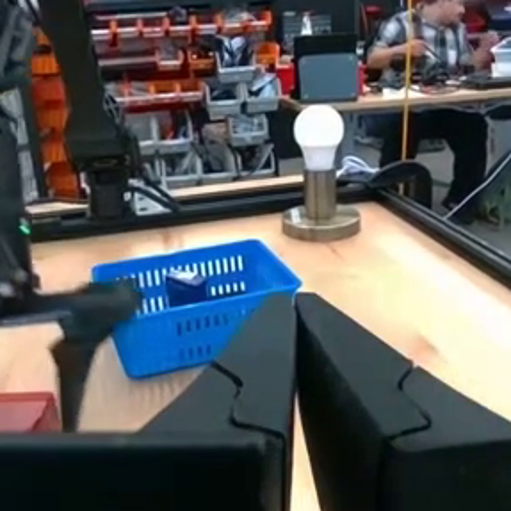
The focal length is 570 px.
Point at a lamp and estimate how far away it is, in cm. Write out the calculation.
Position in the image: (321, 221)
Edge pixels: (321, 105), (321, 241)
Size in pixels = 241 - 105 = 136 px
True size ≈ 16.0 cm
Distance = focal length × true size / size in pixels = 570 × 16.0 / 136 = 67.1 cm
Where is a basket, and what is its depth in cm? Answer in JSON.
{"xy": [173, 339], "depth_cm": 43.0}
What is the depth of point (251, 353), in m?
0.076
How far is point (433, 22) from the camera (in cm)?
272.0
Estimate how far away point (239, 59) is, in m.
2.353
